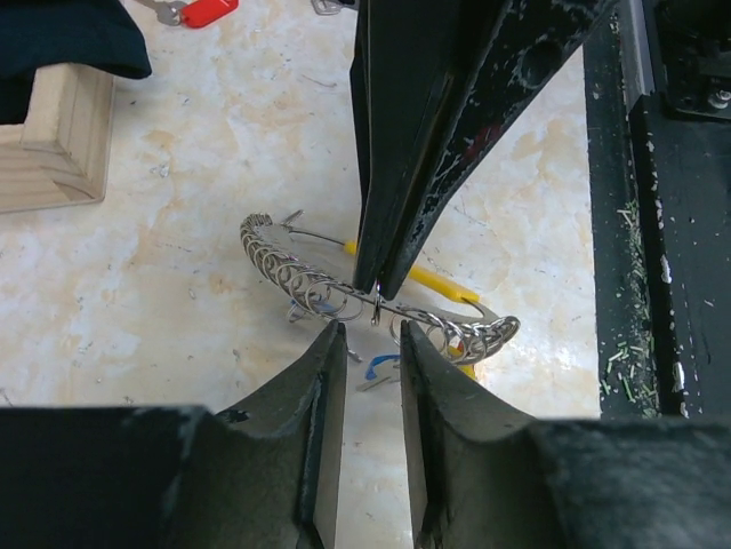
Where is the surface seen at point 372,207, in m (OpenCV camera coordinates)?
(0.000, -0.018, 0.120)

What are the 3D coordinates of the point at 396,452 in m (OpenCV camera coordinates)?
(0.012, 0.084, 0.210)

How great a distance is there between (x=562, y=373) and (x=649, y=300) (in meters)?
0.086

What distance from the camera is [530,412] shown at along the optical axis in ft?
0.727

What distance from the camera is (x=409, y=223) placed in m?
0.122

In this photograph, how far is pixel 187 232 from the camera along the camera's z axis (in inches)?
9.99

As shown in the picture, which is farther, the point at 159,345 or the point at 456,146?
the point at 159,345

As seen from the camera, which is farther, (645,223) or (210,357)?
(645,223)

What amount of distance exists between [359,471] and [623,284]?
0.639ft

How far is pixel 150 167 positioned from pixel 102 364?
121 mm

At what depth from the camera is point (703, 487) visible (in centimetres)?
3.1

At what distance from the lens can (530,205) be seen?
27.6 centimetres

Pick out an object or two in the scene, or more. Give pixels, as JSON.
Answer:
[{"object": "keyring", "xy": [297, 275]}]

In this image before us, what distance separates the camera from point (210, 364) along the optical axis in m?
0.223

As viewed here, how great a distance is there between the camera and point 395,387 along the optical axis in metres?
0.223

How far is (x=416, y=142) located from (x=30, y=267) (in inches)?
9.38

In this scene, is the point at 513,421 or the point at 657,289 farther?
the point at 657,289

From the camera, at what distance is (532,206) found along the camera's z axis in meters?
0.275
